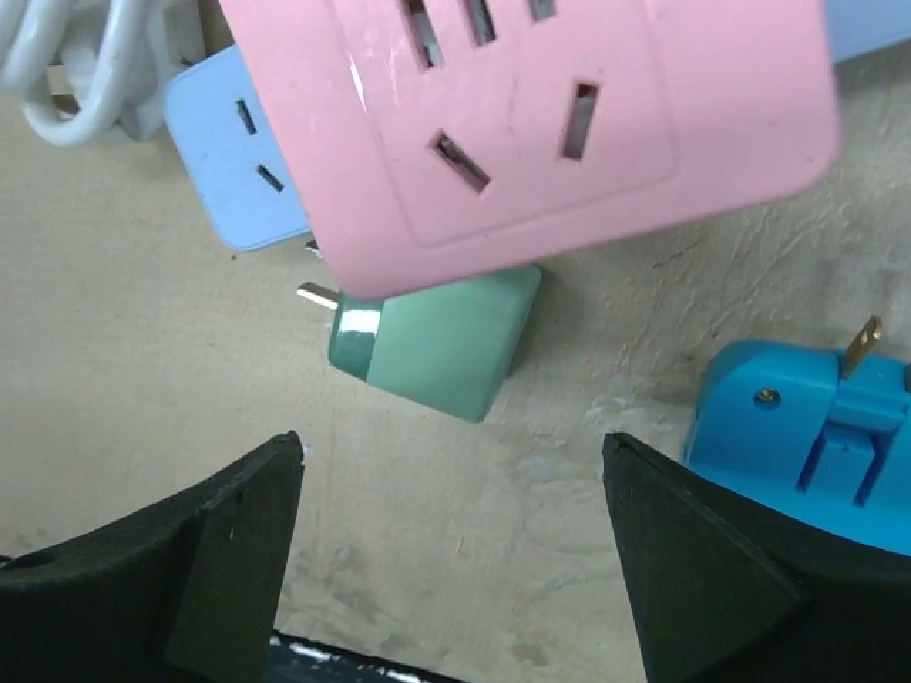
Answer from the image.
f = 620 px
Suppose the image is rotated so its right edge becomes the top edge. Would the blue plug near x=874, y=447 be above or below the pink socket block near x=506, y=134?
Above.
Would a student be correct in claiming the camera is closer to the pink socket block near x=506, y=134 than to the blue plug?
Yes.
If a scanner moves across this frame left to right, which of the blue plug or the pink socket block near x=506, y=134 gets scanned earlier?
The pink socket block.
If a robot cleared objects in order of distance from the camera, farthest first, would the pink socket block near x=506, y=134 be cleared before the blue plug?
No.
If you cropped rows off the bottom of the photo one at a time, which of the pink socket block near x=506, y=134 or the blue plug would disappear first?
The blue plug.
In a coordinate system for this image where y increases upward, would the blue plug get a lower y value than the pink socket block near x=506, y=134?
Yes.
